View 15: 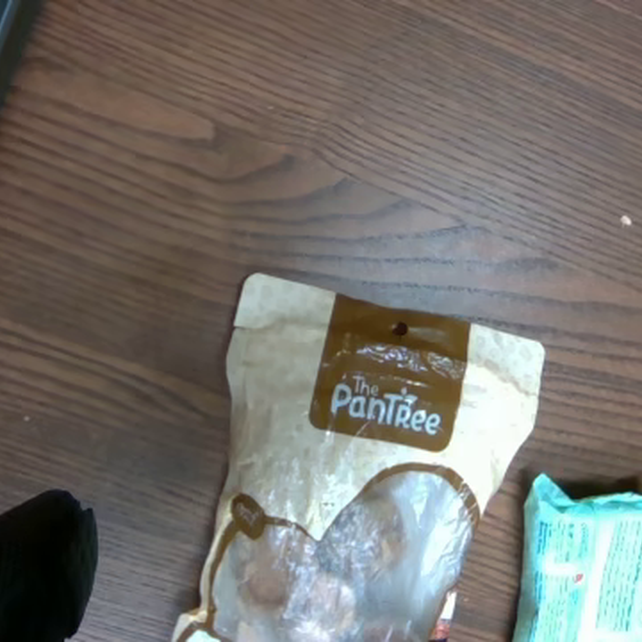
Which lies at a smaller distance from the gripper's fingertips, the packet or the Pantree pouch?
the Pantree pouch
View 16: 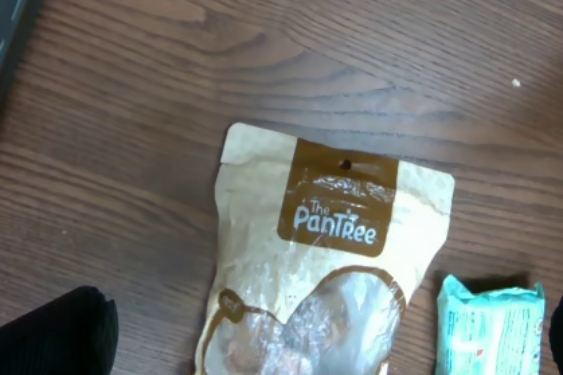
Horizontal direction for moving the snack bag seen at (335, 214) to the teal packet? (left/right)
right
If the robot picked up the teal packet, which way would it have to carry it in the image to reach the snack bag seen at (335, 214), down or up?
up
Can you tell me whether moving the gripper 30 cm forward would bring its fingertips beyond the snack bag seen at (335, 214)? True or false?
true
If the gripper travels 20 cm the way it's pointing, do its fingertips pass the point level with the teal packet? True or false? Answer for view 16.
true
